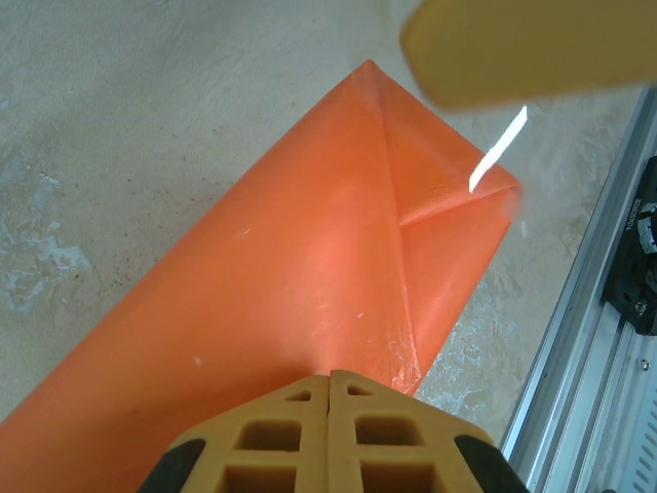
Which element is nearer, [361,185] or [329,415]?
[329,415]

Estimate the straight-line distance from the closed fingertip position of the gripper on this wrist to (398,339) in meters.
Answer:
0.022

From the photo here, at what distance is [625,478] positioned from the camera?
331 millimetres

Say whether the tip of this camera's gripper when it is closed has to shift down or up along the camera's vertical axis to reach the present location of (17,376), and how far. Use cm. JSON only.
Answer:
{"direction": "down", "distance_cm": 3.0}

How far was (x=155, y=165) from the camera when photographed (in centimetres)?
23.8

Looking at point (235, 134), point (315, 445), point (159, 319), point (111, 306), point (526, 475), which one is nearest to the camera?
point (315, 445)

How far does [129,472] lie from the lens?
0.075 m

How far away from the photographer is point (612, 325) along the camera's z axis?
14.35 inches

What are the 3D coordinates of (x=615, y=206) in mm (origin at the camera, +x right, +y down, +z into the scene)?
(297, -38, 403)

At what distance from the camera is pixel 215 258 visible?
0.291ft

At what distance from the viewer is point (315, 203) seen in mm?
99

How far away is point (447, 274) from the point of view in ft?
0.362

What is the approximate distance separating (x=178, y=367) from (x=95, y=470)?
0.022 metres

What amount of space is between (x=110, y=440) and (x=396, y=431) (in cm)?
5.4

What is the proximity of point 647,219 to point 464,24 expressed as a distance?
1.438 feet

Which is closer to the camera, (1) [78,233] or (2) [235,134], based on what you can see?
(1) [78,233]

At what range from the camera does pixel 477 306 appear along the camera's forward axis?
1.014ft

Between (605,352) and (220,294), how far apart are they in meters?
0.391

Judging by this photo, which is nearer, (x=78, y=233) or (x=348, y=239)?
(x=348, y=239)

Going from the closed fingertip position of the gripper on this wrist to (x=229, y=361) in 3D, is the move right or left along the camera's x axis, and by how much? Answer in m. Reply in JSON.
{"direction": "left", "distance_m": 0.021}

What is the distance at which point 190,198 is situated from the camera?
0.242 meters

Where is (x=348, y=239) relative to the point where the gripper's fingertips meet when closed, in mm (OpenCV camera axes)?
(5, -35, 7)

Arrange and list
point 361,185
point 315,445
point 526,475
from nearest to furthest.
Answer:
point 315,445 < point 361,185 < point 526,475

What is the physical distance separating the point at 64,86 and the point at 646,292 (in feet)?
1.628

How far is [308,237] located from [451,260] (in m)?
0.042

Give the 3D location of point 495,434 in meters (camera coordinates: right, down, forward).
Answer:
(0.126, 0.141, 0.292)

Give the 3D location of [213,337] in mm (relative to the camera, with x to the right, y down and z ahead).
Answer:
(-24, 20, 85)
